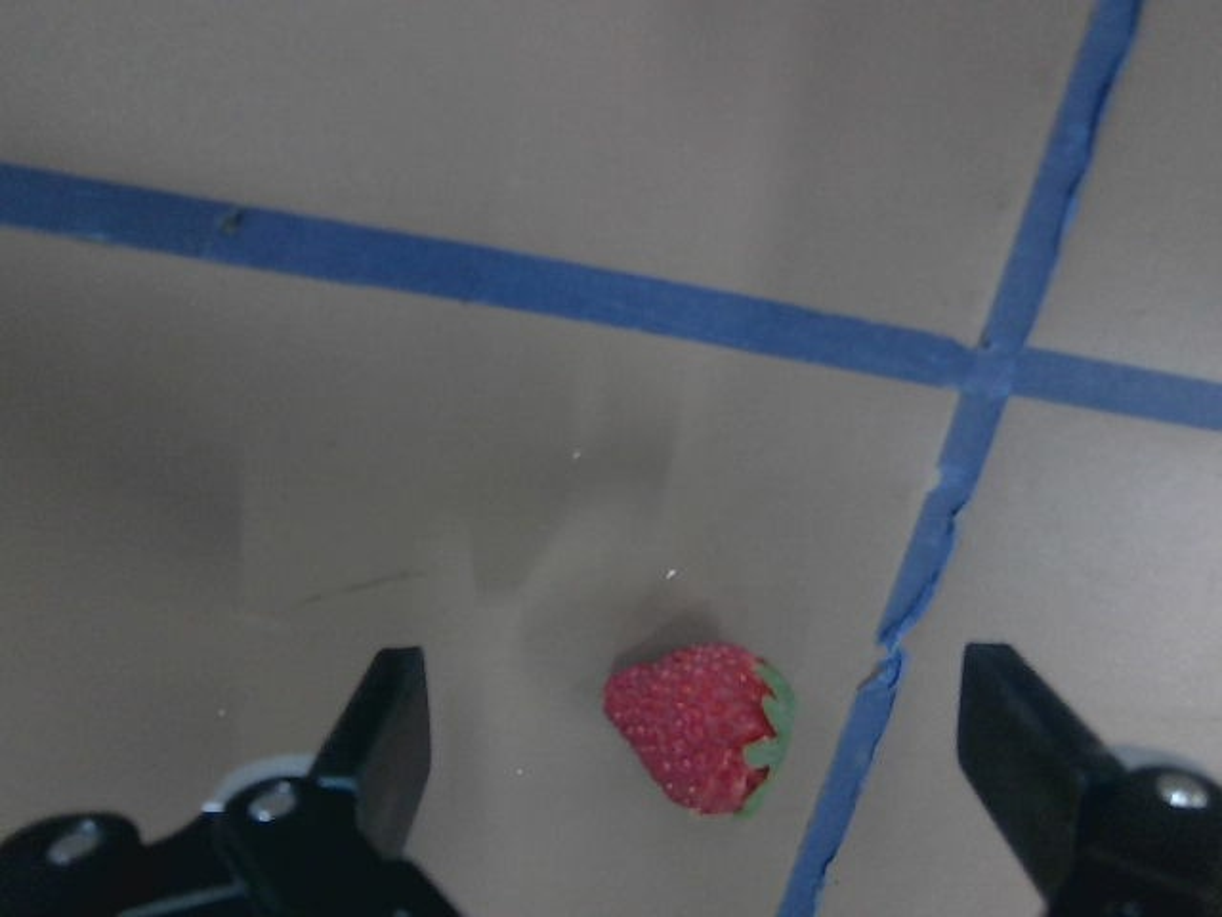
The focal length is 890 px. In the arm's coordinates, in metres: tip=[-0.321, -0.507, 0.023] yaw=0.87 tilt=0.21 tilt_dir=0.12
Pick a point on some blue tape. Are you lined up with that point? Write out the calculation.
Blue tape: pixel (48, 201)
Going straight down, the gripper lands at: (667, 611)
Gap right in the picture ≈ -0.098 m
Gap up in the picture ≈ 0.084 m
Picture right, in the arm's axes = (cos(yaw), sin(yaw)) = (cos(0.87), sin(0.87)) = (0.645, 0.764)
Picture up, in the arm's axes = (-sin(yaw), cos(yaw)) = (-0.764, 0.645)
Move = gap right × picture right + gap up × picture up = -0.098 × (0.645, 0.764) + 0.084 × (-0.764, 0.645) = (-0.127, -0.021) m
Goal = tip + move = (-0.321, -0.507) + (-0.127, -0.021) = (-0.448, -0.528) m
Length of the move = √((-0.127)² + (-0.021)²) = 0.129 m
Lined up (within 0.02 m)? 0.129 ≥ 0.02, so no
